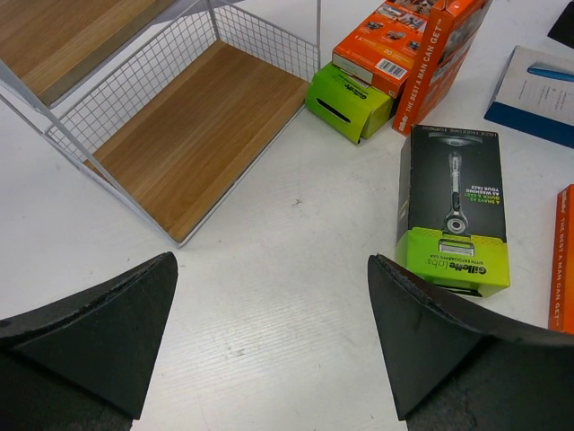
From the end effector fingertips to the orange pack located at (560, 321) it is 34.7 centimeters.
